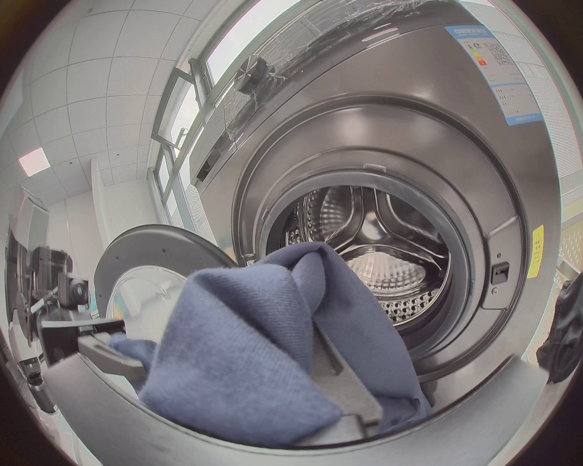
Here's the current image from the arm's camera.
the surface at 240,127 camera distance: 7.9 inches.
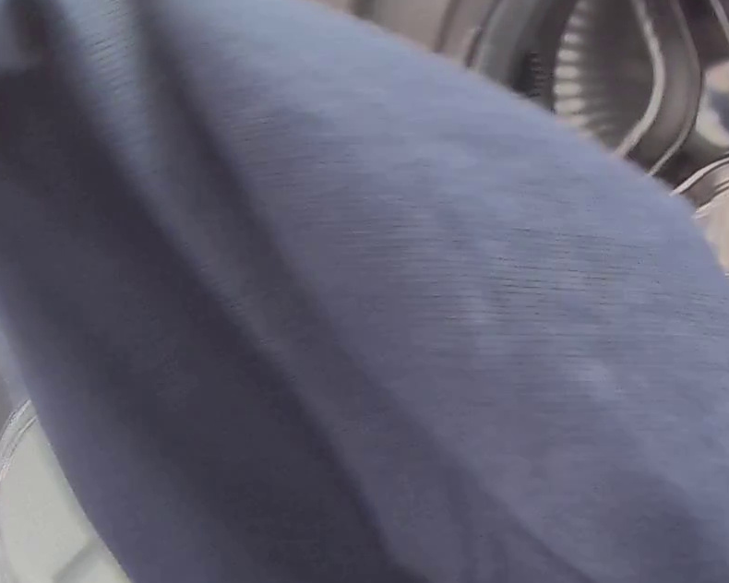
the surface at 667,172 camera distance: 17.6 inches.
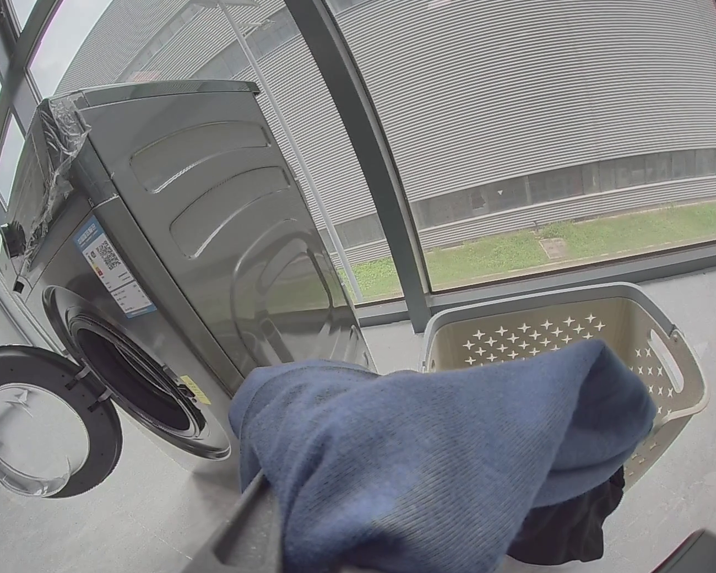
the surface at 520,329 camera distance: 18.7 inches.
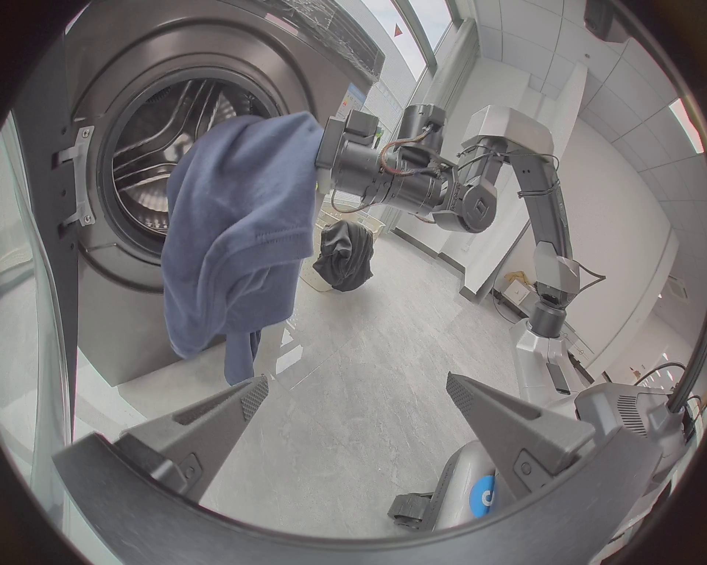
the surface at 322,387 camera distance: 20.5 inches.
